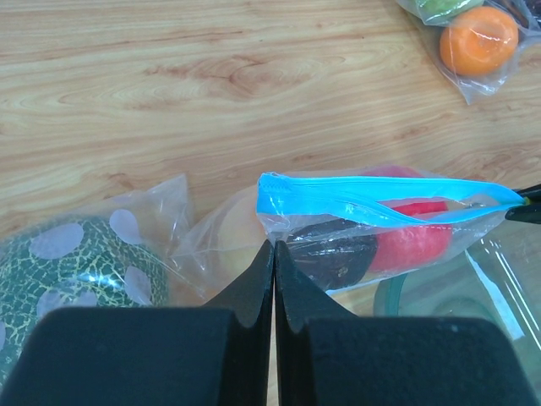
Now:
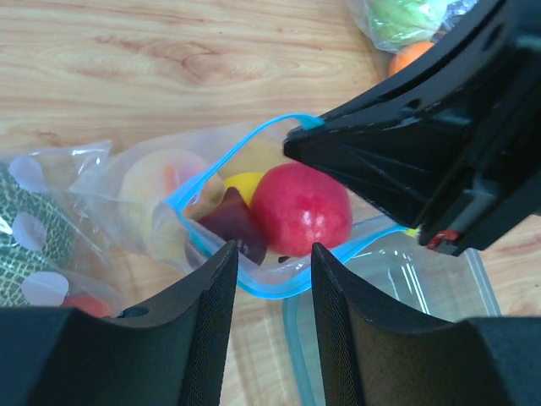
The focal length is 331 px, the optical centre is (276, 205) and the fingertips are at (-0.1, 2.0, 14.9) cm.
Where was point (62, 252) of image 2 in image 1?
[165, 299]
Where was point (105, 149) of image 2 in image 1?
[179, 184]
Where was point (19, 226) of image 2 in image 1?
[129, 281]
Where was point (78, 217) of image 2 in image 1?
[170, 260]
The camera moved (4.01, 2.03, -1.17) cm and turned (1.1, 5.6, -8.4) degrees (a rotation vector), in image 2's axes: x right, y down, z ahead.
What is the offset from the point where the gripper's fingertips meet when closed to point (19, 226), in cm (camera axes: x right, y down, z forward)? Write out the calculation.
Same point in image 1: (129, 281)
Lens distortion: small
Without the rotation = (129, 281) rotated by (-1.1, -5.6, 8.4) degrees = (77, 266)
Shift in x = 77 - 19 = 58 px
Pixels from centre = 77 - 276 = -199 px
Depth = (focal length * move right - pixels from centre * move ahead) / shift = (331 * 4.01 - (-199) * (-1.17)) / 58 = (1327.31 - 232.83) / 58 = 1094.48 / 58 = 18.9 cm
Right of the camera = (x - centre x) * depth / focal length = (19 - 276) * 18.9 / 331 = -14.7 cm
Down from the camera = (y - centre y) * depth / focal length = (226 - 205) * 18.9 / 331 = 1.2 cm
From the fingertips = (right, down, depth) - fingertips = (-14.7, 1.2, 18.9) - (-0.1, 2.0, 14.9) = (-14.6, -0.8, 4.0) cm
Would the fingertips close on that exact spot? no
